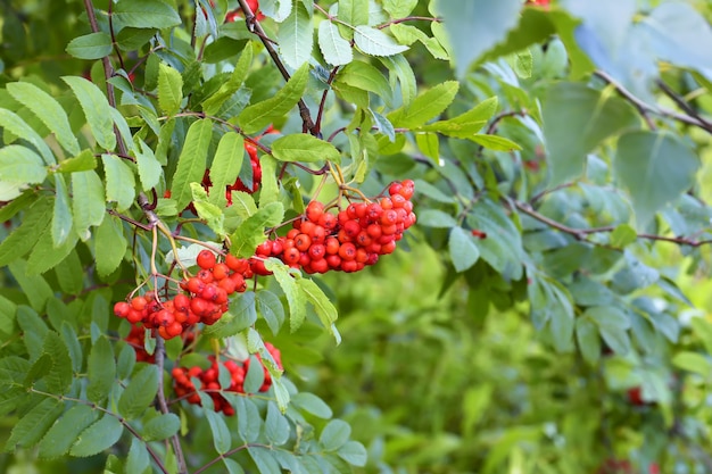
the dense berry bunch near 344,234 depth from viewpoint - 65.3 cm
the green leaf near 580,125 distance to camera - 49.2 cm
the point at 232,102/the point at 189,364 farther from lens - the point at 189,364
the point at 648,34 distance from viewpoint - 47.7 cm
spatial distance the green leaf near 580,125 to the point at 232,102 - 24.4 cm
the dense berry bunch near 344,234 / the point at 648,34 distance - 23.2 cm
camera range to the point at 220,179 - 63.4 cm
